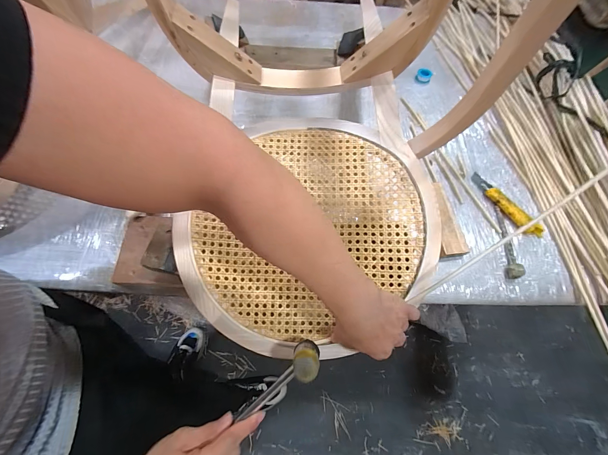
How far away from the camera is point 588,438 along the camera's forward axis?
1071 mm

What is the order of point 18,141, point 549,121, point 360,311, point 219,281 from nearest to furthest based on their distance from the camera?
point 18,141 → point 360,311 → point 219,281 → point 549,121

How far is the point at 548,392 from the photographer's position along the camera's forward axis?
1.135 metres

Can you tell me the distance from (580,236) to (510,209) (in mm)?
146

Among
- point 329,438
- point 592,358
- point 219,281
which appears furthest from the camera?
point 592,358

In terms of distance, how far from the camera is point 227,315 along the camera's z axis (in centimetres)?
45.8

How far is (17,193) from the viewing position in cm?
56.0

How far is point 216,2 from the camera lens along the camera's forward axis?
0.960 m

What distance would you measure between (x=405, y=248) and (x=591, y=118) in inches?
23.47

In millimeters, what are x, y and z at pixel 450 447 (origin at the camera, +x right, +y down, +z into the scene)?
(551, 826, 1034)

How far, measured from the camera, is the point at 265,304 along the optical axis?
0.471 meters

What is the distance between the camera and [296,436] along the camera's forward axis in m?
1.034

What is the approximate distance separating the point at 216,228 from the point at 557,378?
1.538 m

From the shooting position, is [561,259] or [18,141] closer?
[18,141]

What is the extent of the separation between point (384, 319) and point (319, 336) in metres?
0.151

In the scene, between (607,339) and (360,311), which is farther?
(607,339)

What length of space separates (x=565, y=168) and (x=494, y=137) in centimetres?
16.1

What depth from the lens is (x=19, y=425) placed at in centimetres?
29.1

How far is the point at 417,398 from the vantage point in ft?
3.663

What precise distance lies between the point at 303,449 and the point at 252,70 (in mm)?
1239

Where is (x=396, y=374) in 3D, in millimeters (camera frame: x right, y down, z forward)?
(377, 600, 1121)

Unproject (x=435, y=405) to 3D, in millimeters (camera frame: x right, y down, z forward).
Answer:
(525, 713, 1101)

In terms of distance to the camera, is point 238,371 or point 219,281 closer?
point 219,281
